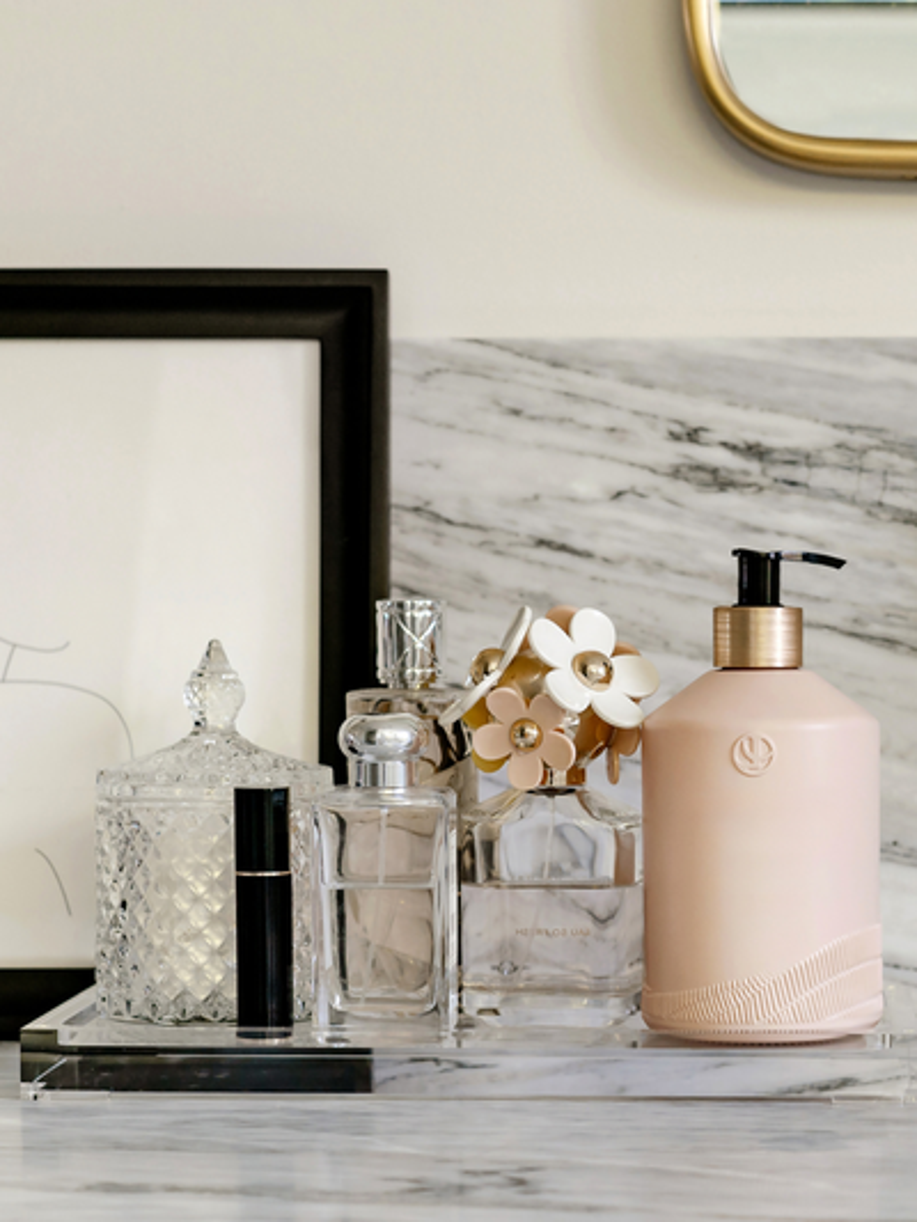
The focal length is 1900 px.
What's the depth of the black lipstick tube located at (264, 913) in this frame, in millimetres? 712
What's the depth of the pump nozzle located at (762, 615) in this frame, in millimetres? 705
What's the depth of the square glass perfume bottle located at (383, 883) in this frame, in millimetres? 711
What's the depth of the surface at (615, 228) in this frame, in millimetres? 826
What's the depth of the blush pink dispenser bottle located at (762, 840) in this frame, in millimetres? 684
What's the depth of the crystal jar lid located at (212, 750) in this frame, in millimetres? 758
